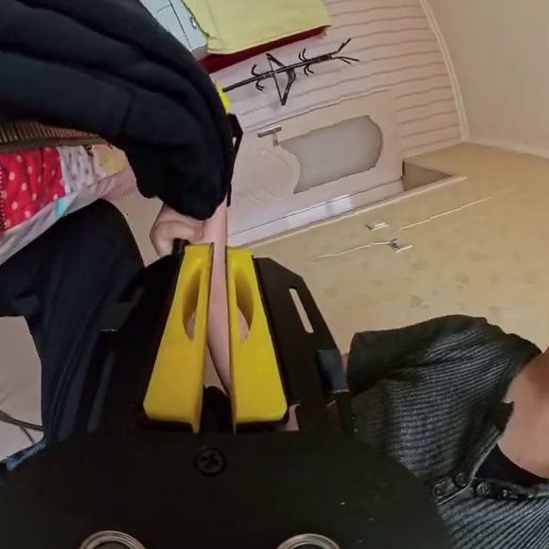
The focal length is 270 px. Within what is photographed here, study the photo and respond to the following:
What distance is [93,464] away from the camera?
4.0 centimetres

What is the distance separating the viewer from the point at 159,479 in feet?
0.137

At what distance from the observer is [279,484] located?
0.151ft

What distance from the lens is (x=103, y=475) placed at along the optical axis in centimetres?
3.9

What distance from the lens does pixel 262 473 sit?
47mm

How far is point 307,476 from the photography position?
0.048m

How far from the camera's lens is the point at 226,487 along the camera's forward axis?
4.4cm

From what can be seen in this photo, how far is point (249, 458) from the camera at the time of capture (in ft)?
0.162
